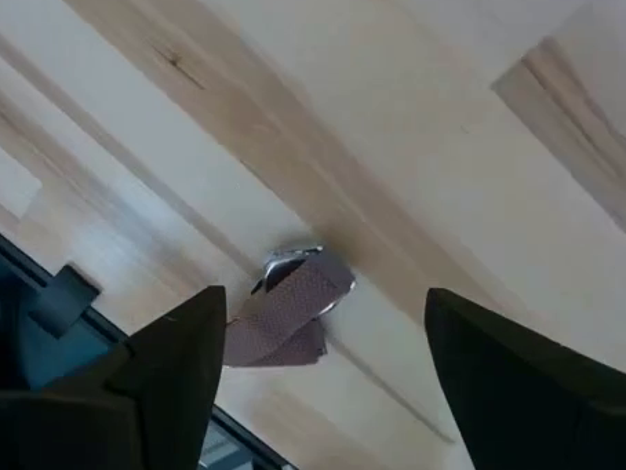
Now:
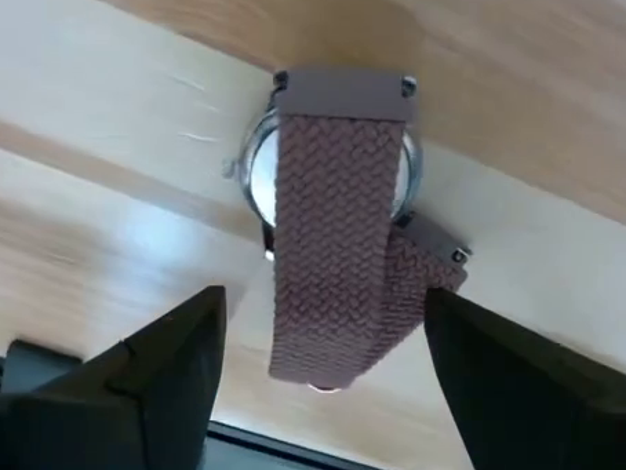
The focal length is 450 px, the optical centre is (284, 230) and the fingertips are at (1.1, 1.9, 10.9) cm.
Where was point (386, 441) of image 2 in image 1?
[272, 419]
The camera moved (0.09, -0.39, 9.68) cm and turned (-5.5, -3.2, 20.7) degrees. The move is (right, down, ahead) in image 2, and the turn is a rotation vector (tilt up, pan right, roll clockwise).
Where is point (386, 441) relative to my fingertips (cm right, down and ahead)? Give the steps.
Match in image 1: (272, 419)
Lens distortion: small
With the camera's turn undone = (272, 419) rotated by (5.5, 3.2, -20.7) degrees = (355, 359)
Disparity in y = 359 - 441 = -82 px
Pixels from centre = 359 - 230 = 129 px
Depth = (focal length · move down - pixels from centre · move ahead) / disparity = (450 · (-0.39) - 129 · 9.68) / (-82) = (-175.5 - 1248.72) / (-82) = -1424.22 / (-82) = 17.4 cm
Right of the camera = (x - centre x) · depth / focal length = (386 - 284) · 17.4 / 450 = 3.9 cm
Down from the camera = (y - centre y) · depth / focal length = (441 - 230) · 17.4 / 450 = 8.2 cm
Offset = (right, down, depth) - fingertips = (3.9, 8.2, 17.4) - (1.1, 1.9, 10.9) = (2.8, 6.3, 6.5) cm
Between the fingers? no
